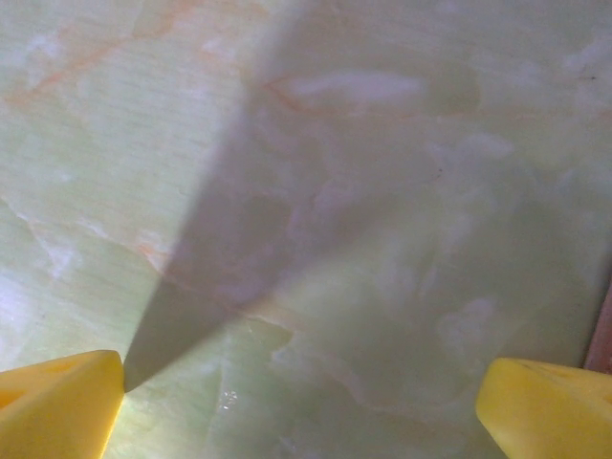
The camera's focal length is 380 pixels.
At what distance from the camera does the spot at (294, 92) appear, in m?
0.090 m.
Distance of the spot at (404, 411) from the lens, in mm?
90 mm.
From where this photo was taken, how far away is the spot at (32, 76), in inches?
3.8 in.
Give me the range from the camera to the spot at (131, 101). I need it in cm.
9.3 cm.
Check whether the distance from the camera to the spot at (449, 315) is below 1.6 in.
No.
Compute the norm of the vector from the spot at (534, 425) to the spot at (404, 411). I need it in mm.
27 mm.
